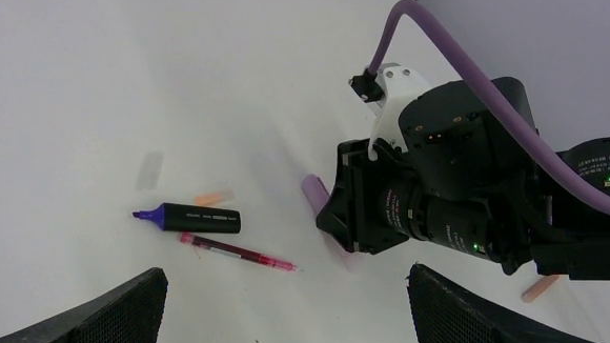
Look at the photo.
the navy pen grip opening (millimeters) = 25
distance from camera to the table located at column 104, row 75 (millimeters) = 437
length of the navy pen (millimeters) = 99
